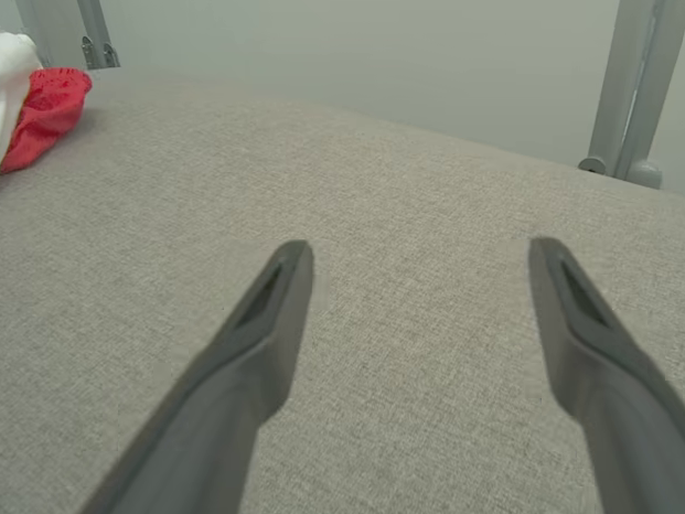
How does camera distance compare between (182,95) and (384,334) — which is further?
(182,95)

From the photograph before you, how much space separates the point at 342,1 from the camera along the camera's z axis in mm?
634

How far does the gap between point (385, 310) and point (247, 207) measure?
0.116m

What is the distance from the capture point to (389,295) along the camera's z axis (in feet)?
0.838

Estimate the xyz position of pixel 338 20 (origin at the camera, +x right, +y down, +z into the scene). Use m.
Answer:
(-0.006, -0.292, 0.652)

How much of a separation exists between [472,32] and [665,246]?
376 mm

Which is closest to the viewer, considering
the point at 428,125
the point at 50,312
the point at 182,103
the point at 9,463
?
the point at 9,463

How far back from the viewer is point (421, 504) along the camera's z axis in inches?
7.19

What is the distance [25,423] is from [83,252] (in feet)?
0.340

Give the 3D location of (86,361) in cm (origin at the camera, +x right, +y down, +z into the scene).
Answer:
(-10.7, 4.3, 24.2)

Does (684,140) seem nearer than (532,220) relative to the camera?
No

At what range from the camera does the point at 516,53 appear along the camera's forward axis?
54.2cm

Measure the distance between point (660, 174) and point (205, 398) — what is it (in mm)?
569

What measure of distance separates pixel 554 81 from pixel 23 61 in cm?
46.9

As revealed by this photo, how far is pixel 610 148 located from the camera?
54.1 cm

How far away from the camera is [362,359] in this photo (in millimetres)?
230

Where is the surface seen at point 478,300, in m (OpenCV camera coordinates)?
(0.062, 0.020, 0.247)

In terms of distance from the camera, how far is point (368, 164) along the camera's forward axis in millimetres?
353

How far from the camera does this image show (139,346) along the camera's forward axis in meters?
0.245

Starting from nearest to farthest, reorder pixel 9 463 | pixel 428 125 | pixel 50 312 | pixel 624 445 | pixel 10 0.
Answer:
pixel 624 445
pixel 9 463
pixel 50 312
pixel 428 125
pixel 10 0

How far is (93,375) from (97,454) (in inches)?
1.50

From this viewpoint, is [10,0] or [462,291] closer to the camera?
[462,291]

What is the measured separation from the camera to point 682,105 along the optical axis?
1.581 ft
